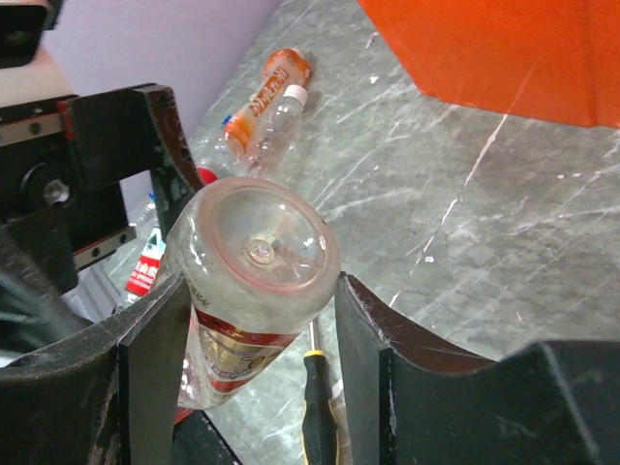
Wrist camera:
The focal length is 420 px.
Q1. Under 10 cm from the camera, point (607, 333)?
A1. no

Q2. Under 37 cm from the camera, point (0, 166)?
A2. yes

Q3. Under 10 cm from the camera, point (116, 201)?
A3. no

Q4. Under 80 cm from the camera, point (334, 369)?
A4. yes

Q5. Under 50 cm from the camera, point (61, 153)?
A5. yes

Q6. Under 7 cm from the camera, point (190, 267)?
A6. no

